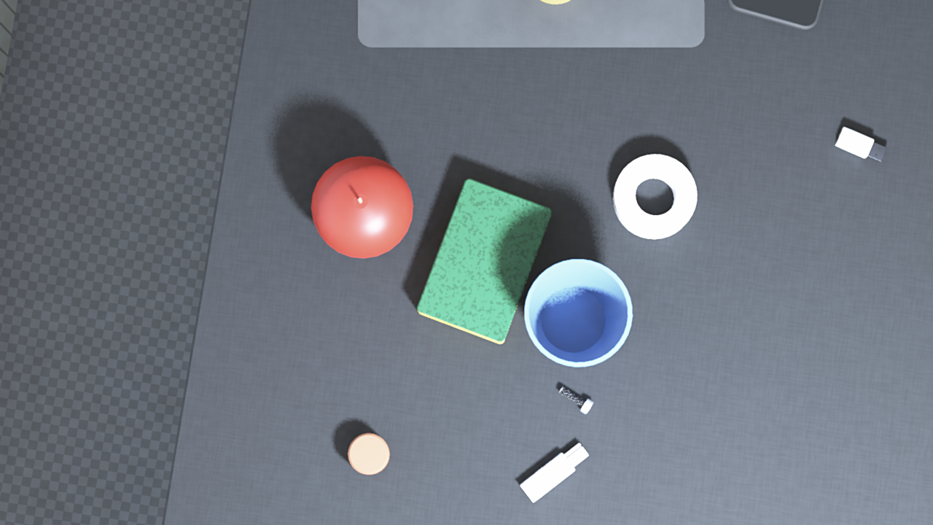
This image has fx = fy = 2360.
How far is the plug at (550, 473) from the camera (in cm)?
183.6
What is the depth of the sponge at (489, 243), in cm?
181.9
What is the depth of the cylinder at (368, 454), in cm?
177.0
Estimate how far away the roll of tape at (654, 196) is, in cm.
184.8
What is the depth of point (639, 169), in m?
1.816
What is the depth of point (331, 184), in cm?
176.9
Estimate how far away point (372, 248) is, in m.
1.775
